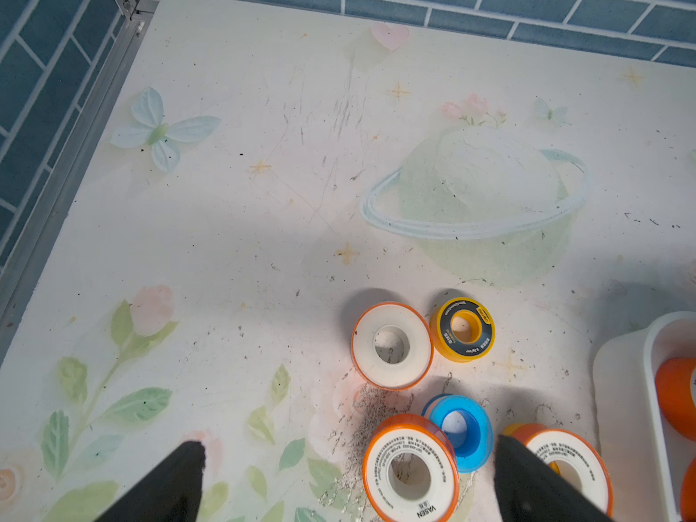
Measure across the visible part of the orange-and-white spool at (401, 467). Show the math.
True size ≈ 7.0 cm
Edge pixels: (362, 467), (456, 467)
Size in pixels = 456 - 362 = 94 px
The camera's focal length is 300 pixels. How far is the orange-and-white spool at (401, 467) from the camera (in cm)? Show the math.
Distance = focal length × true size / size in pixels = 300 × 7.0 / 94 = 22.3 cm
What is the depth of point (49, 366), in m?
0.266
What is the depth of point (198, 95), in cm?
36.6
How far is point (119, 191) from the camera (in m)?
0.322
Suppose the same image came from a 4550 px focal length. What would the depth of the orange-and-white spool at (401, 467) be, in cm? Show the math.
Distance = focal length × true size / size in pixels = 4550 × 7.0 / 94 = 338.8 cm
